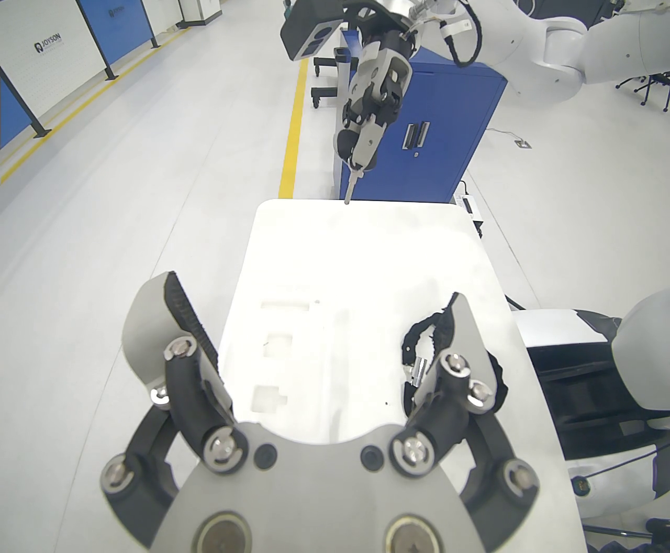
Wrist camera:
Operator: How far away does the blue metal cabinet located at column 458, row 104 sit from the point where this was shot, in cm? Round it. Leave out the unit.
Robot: 98
